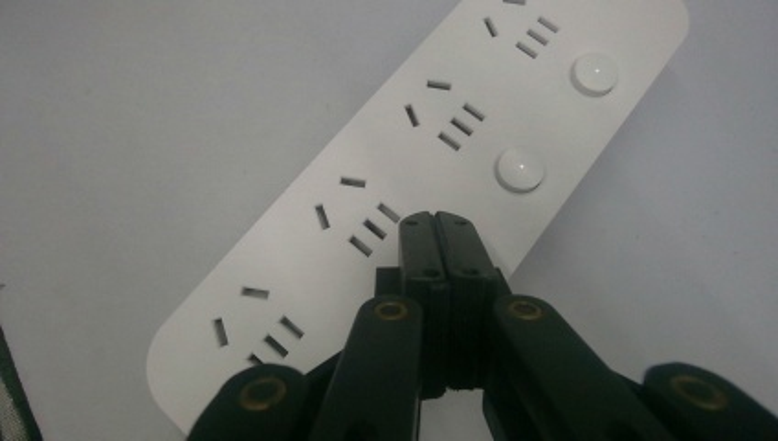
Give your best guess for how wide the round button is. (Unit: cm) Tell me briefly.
1.4 cm wide.

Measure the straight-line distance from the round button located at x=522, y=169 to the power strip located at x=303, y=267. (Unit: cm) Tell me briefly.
Estimated: 7.1 cm.

